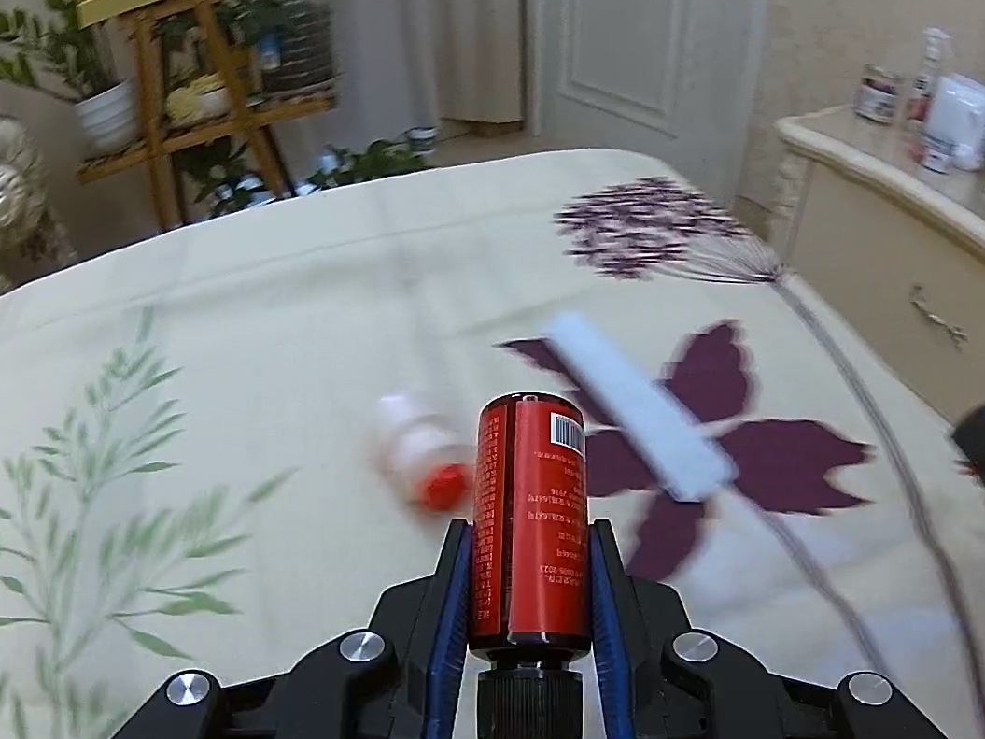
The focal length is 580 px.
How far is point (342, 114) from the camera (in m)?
1.625
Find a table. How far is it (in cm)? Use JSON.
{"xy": [307, 318], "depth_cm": 25.1}
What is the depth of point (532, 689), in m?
0.092
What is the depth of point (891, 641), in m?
0.142
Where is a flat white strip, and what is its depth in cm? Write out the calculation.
Position in the image: (639, 406)
Edge pixels: (613, 425), (661, 385)
Span in pixels = sqrt((661 - 613)^2 + (425 - 385)^2) = 62 px
Real span: about 2.4 cm
Distance from the camera = focal length * real span / span in pixels = 580 * 2.4 / 62 = 22.5 cm
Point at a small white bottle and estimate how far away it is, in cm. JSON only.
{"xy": [419, 453], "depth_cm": 17.5}
